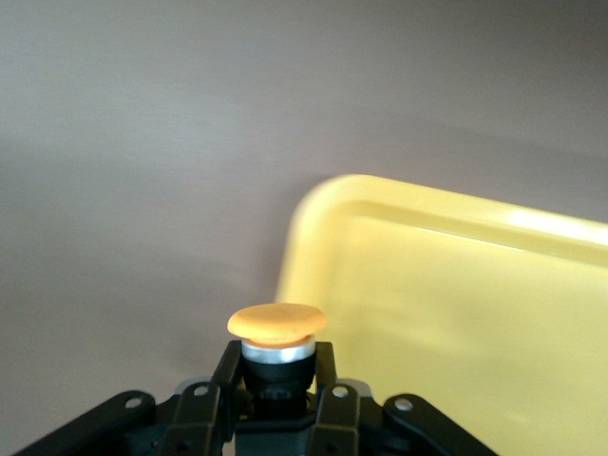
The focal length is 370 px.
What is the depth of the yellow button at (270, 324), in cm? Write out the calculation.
Real size ≈ 3.9 cm
Edges: (227, 324), (324, 324)
Apparent size = 324 − 227 = 97 px
Distance from the camera = focal length × real size / apparent size = 370 × 3.9 / 97 = 14.9 cm
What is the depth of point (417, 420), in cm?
10.1
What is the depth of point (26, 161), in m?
0.25
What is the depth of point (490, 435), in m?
0.24
